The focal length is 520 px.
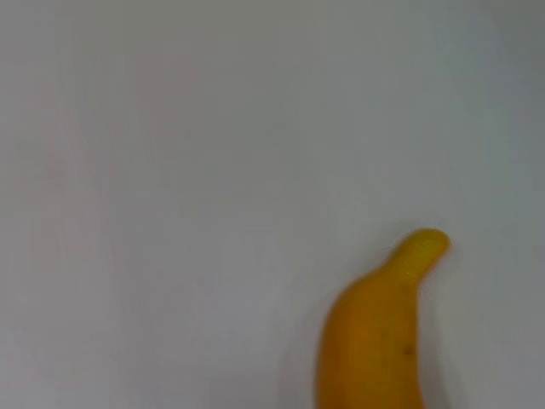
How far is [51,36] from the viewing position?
0.289m

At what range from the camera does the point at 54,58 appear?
284 millimetres

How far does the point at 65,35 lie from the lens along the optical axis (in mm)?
289

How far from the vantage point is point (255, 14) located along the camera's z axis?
29.3cm

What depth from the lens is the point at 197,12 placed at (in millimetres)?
293
